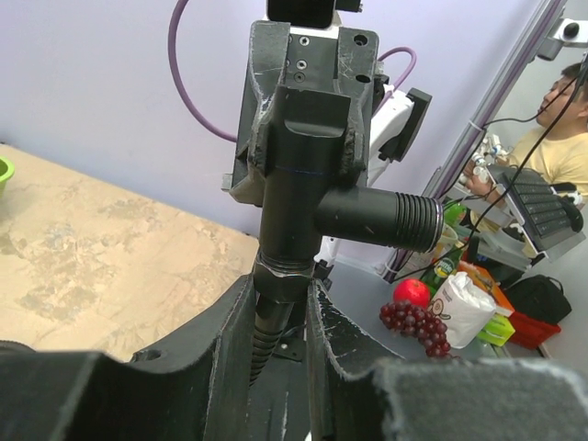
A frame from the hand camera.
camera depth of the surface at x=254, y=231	914 mm
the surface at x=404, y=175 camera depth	818 mm
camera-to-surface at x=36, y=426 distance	29 mm
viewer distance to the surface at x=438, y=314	766 mm
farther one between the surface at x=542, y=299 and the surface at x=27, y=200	the surface at x=542, y=299
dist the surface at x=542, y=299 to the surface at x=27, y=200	2690 mm
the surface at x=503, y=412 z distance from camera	31 mm
